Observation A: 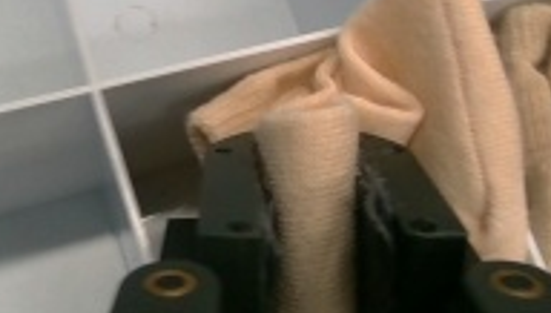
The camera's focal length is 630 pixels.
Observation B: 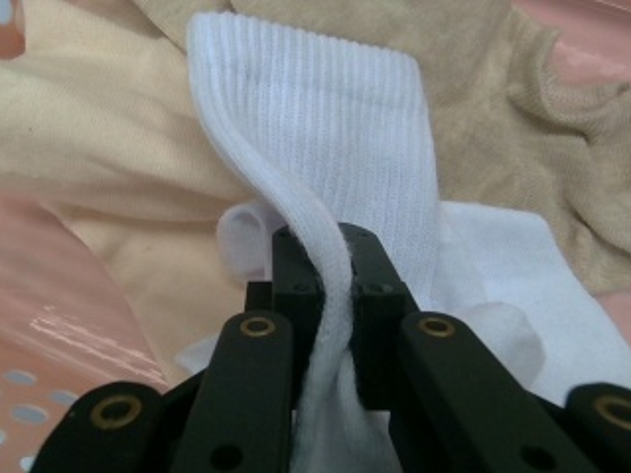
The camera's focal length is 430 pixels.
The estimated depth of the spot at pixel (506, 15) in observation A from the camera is 12.6 cm.
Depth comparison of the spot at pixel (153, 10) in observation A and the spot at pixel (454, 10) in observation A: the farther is the spot at pixel (153, 10) in observation A.
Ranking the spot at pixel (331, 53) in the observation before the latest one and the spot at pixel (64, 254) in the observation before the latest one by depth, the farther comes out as the spot at pixel (64, 254) in the observation before the latest one.
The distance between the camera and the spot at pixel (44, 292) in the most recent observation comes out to 14.2 cm.
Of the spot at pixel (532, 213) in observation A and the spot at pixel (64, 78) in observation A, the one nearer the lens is the spot at pixel (532, 213) in observation A.
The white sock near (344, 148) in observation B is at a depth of 10.4 cm.
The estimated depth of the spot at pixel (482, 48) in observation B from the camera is 14.8 cm.
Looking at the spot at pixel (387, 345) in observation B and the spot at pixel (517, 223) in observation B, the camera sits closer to the spot at pixel (387, 345) in observation B.
